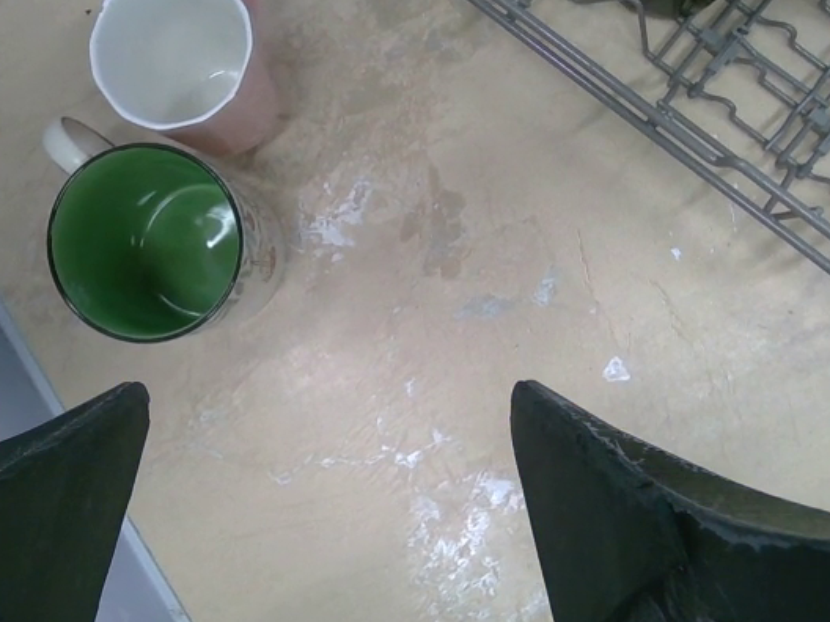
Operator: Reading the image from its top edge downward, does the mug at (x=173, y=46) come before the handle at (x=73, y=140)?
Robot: Yes.
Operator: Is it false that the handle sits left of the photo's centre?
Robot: No.
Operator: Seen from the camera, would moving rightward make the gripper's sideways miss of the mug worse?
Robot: Yes.
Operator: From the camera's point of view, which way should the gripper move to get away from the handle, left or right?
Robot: Right.
